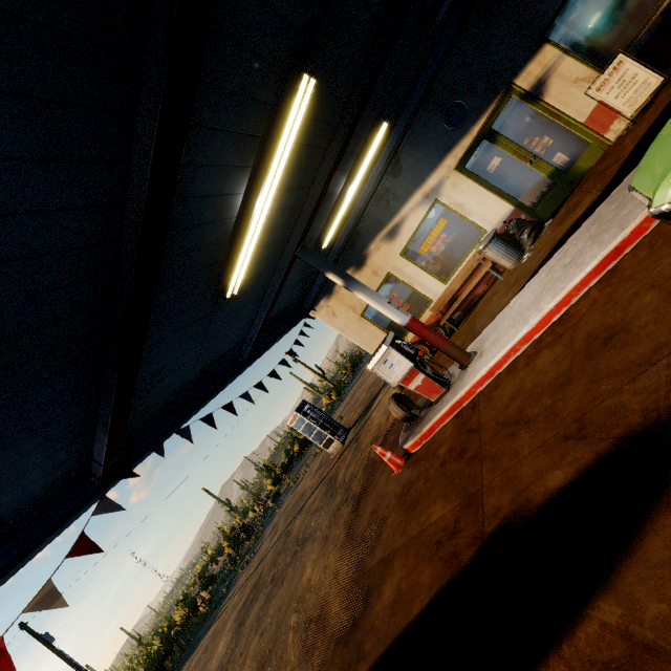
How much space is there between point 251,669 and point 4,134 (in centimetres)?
1022

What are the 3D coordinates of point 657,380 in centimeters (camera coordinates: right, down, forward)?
(259, 36, 270)

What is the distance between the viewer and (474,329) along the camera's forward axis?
7988 millimetres

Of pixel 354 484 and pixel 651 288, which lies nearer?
pixel 651 288

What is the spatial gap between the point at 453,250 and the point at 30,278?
8819 mm

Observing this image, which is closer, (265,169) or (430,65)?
(265,169)

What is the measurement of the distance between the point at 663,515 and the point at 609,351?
1802 mm

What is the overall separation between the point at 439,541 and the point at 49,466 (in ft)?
15.3

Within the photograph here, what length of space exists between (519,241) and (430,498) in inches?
252

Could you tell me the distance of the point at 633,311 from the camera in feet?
11.4

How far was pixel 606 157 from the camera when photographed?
22.8ft

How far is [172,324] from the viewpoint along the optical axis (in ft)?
14.5

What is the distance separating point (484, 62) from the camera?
7281 mm

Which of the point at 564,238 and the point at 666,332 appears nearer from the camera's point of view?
the point at 666,332

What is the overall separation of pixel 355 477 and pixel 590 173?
9.34 m

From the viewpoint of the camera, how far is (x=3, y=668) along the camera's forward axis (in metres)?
3.32

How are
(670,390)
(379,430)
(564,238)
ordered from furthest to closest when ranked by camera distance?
1. (379,430)
2. (564,238)
3. (670,390)

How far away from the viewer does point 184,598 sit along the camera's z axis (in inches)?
2458

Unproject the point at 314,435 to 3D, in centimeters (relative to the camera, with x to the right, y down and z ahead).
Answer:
(-100, 466, 1562)

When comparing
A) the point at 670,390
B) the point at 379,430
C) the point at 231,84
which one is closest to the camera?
the point at 670,390

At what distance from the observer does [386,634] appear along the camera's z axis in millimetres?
3891

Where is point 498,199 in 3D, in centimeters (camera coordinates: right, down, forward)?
(400, -333, 823)

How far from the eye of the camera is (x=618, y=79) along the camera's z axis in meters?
6.43
